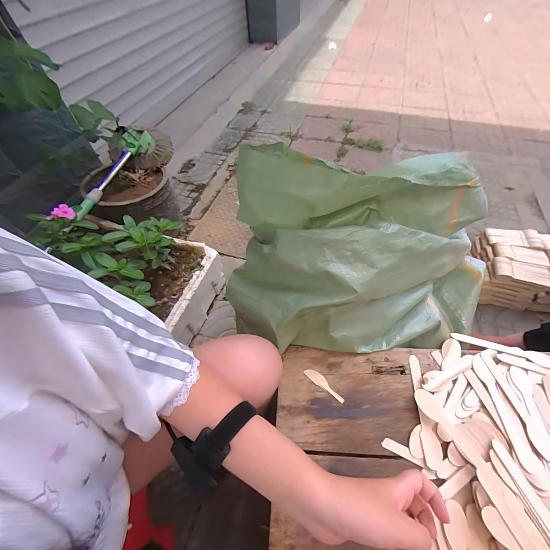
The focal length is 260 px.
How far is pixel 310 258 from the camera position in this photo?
38.0 centimetres

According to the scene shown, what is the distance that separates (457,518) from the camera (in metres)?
0.307

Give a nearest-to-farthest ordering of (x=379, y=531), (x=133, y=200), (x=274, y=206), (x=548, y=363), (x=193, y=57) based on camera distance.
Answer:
(x=379, y=531) → (x=274, y=206) → (x=548, y=363) → (x=133, y=200) → (x=193, y=57)

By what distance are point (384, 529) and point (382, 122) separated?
2.033 m

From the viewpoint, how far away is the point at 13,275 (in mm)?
153

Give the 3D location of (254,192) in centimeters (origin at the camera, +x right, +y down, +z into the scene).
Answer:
(-3.0, -12.0, 38.4)

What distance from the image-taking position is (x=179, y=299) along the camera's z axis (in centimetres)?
77.8

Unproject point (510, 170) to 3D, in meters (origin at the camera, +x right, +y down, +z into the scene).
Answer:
(1.290, -0.571, 1.425)

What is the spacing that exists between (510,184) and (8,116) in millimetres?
2093

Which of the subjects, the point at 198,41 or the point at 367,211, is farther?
the point at 198,41

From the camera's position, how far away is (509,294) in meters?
0.875

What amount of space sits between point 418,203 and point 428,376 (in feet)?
0.895

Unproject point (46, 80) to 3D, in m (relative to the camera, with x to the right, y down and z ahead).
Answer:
(-0.579, -0.493, 0.687)

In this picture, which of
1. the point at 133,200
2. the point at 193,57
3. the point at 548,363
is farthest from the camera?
the point at 193,57

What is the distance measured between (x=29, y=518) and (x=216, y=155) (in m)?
1.681

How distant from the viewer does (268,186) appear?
1.196 ft

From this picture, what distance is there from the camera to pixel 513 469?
31.9cm

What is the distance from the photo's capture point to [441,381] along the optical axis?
40.3 centimetres

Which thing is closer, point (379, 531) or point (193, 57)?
point (379, 531)

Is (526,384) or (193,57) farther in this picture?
(193,57)

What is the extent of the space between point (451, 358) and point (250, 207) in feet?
1.363

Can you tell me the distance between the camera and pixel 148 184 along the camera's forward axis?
3.348ft

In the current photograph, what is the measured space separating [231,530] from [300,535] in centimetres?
42.6
